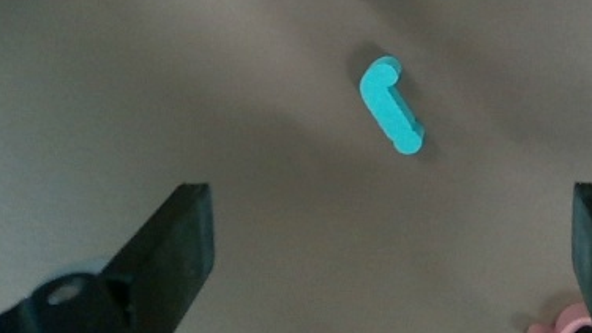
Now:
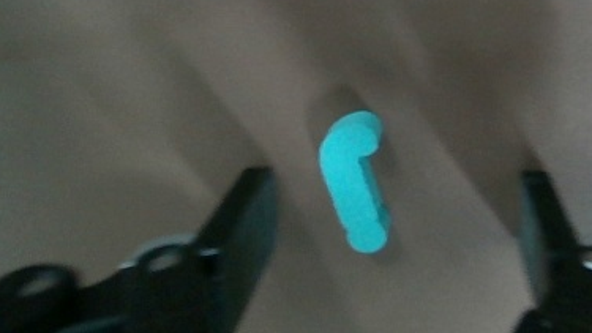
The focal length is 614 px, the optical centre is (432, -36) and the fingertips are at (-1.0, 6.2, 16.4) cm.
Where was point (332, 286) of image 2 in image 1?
[383, 177]
